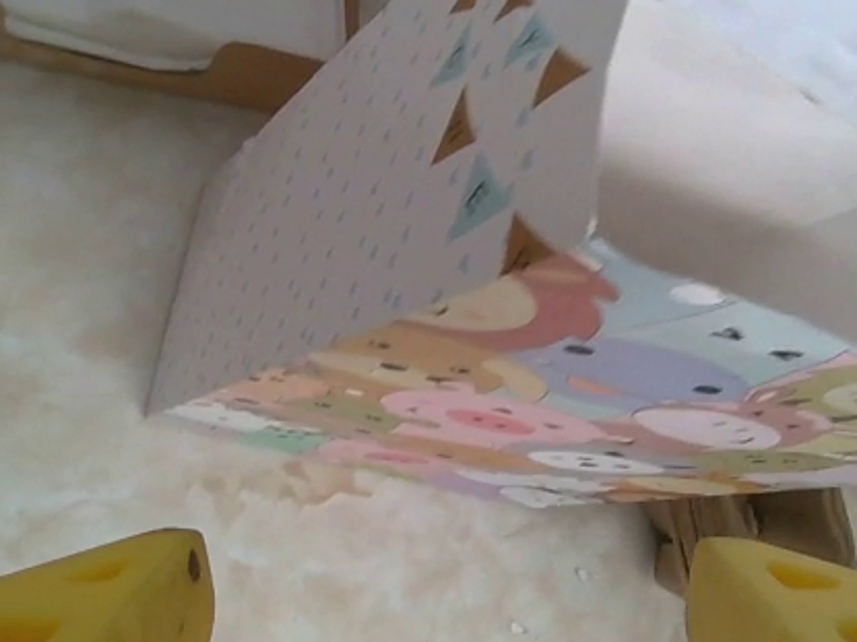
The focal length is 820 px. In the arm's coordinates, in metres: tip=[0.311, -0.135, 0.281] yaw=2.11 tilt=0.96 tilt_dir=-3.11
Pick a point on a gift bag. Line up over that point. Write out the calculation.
Gift bag: at (851, 203)
Going straight down, the gripper lands at: (45, 563)
Gap right in the picture ≈ 0.240 m
Gap up in the picture ≈ 0.137 m
Picture right, in the arm's axes = (cos(yaw), sin(yaw)) = (cos(2.11), sin(2.11)) = (-0.513, 0.858)
Picture up, in the arm's axes = (-sin(yaw), cos(yaw)) = (-0.858, -0.513)
Move = gap right × picture right + gap up × picture up = 0.240 × (-0.513, 0.858) + 0.137 × (-0.858, -0.513) = (-0.241, 0.136) m
Target = tip + move = (0.311, -0.135) + (-0.241, 0.136) = (0.070, 0.001) m
Distance to move = √((-0.241)² + 0.136²) = 0.277 m
Lined up before the move (within 0.02 m)? 0.277 ≥ 0.02, so no
